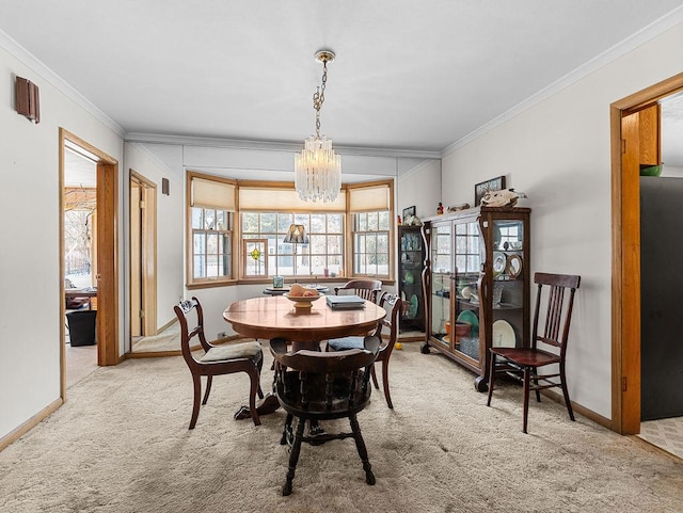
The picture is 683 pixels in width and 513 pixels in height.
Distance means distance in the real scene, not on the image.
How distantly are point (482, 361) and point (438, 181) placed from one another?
102 inches

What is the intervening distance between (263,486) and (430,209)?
12.8 feet

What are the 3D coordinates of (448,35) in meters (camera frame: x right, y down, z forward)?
(0.67, -1.37, 2.32)

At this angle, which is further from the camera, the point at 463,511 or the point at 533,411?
the point at 533,411

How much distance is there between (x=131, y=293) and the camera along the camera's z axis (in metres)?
4.29

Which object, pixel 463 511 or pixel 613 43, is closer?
pixel 463 511

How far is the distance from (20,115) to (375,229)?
410 centimetres

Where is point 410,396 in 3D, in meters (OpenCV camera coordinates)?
(0.57, 1.15, 3.07)

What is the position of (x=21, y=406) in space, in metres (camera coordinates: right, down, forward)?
(-2.13, 1.00, 2.48)

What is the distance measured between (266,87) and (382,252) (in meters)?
3.01

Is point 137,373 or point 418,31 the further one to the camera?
point 137,373

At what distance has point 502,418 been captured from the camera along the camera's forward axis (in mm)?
2682

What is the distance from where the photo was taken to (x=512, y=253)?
132 inches

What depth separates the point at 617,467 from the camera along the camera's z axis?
6.83ft

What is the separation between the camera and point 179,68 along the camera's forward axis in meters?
2.73

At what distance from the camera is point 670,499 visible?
1.81 m

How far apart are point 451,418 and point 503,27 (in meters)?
2.58

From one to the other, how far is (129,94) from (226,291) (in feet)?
8.78

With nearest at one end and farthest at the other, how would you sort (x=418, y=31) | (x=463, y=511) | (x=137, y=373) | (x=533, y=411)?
(x=463, y=511), (x=418, y=31), (x=533, y=411), (x=137, y=373)

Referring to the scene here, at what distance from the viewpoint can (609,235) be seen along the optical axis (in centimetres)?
253

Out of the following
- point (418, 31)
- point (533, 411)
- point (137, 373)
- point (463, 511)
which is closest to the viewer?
point (463, 511)

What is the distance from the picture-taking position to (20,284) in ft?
8.19

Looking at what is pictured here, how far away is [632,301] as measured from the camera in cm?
247
